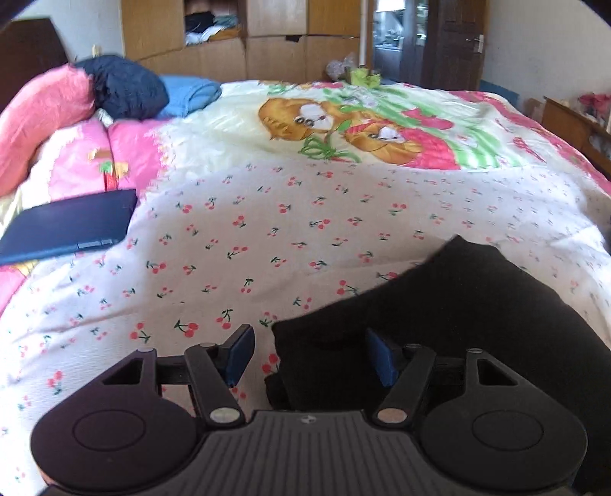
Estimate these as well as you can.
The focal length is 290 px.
[request] Could you estimate how far point (292, 258) is from the camera, in cm?
[reply] 23.3 cm
[request] Locate a cherry-print bedspread and estimate the distance from the camera (cm). It may not be in the frame, in which case answer absent.
[reply] (267, 237), 25.4 cm
[request] Along the viewing direction, how far away is point (136, 79), in cm?
[reply] 44.3 cm
[request] How far is point (278, 166) away from the navy flat case near (69, 229), in cm? It may not be in the frame, in which case answer absent.
[reply] 29.7 cm
